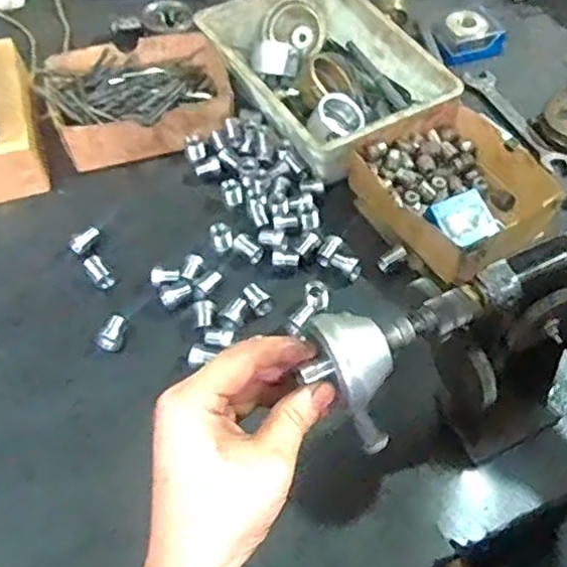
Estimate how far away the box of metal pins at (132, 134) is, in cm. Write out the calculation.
Endpoints: (51, 119), (230, 82)
Physical size ≈ 18.8 cm
Apparent size = √((230 - 51)² + (119 - 82)²) = 183 px
Focal length ≈ 660 px
Depth = focal length · physical size / apparent size = 660 · 18.8 / 183 = 67.8 cm
